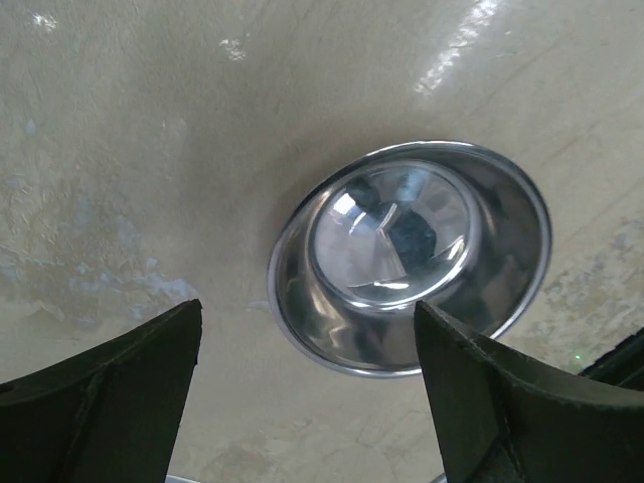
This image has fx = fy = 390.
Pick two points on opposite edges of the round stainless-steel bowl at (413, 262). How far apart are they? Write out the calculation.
True size ≈ 11.6 cm
Opposite edges: (276, 316), (540, 196)
Apparent size = √((540 - 276)² + (316 - 196)²) = 290 px
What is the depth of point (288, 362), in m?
0.23
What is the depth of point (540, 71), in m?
0.16
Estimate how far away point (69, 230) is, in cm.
17.2
